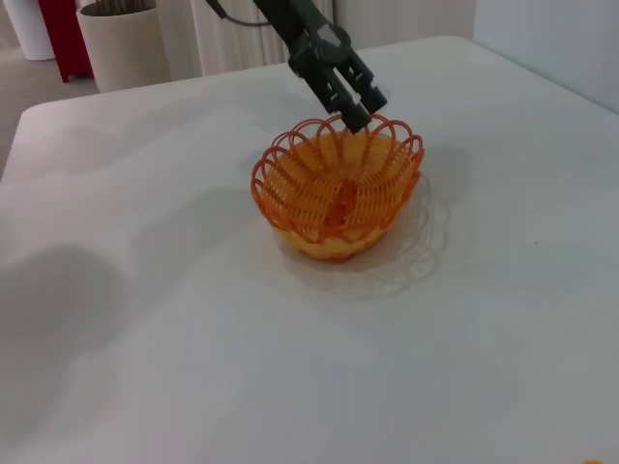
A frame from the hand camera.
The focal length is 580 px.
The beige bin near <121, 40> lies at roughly 1877 millimeters from the camera.
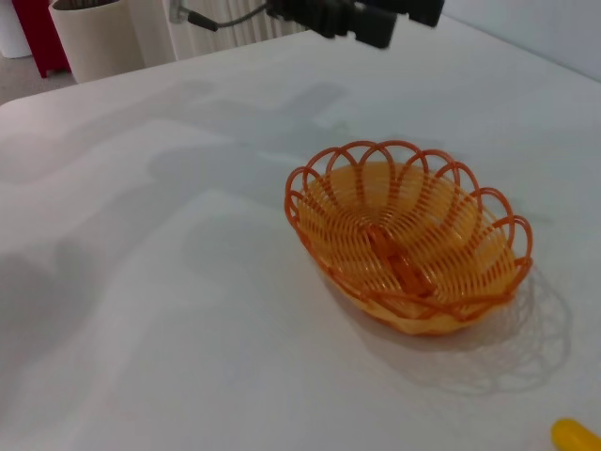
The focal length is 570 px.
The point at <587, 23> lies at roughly 556 millimeters from the camera.
